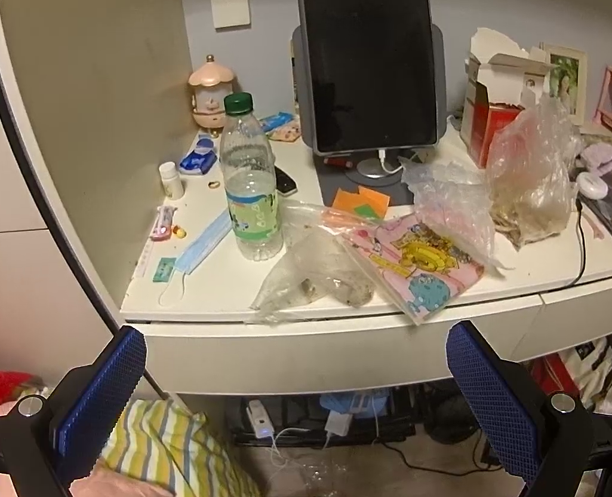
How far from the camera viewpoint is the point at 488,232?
0.461 meters

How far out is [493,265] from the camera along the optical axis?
44.6 cm

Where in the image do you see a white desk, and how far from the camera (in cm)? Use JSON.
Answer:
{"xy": [436, 337], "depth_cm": 45.8}

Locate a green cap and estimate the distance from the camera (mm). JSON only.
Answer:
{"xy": [239, 104], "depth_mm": 369}

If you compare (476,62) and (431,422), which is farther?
(431,422)

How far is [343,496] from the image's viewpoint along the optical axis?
88.4 cm

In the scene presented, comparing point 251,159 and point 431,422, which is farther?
point 431,422

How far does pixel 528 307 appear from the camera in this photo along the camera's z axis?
1.425ft

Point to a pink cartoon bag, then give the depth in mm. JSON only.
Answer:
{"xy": [417, 260], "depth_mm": 444}

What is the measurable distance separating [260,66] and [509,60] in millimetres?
551

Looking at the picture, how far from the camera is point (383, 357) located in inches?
18.86

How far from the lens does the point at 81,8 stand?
306mm

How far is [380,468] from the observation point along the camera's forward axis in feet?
3.086

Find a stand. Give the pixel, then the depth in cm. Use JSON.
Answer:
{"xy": [439, 74], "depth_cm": 54.1}

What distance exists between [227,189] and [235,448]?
0.813 m

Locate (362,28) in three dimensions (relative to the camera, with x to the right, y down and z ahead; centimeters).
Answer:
(9.0, -33.8, 49.3)

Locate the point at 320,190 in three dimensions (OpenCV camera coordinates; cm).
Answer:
(2.4, -9.8, 61.8)

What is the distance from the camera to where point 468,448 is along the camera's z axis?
3.112 feet

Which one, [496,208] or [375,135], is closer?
[496,208]

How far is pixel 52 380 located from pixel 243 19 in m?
0.964

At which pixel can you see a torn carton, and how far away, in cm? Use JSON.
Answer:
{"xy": [501, 99], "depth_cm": 60.2}

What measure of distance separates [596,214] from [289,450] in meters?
1.012
